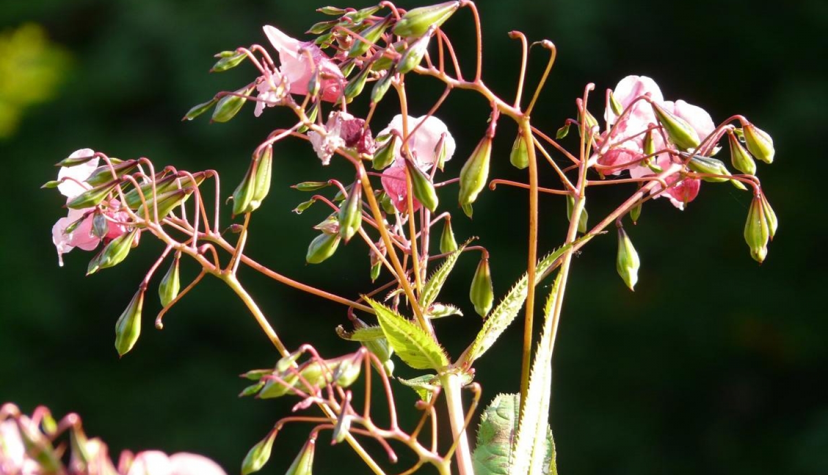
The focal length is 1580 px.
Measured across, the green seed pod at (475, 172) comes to 7 millimetres.
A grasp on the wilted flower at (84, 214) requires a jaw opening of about 21 millimetres.
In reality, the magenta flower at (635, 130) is 35 millimetres wide.
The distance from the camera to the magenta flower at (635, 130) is 481 millimetres.
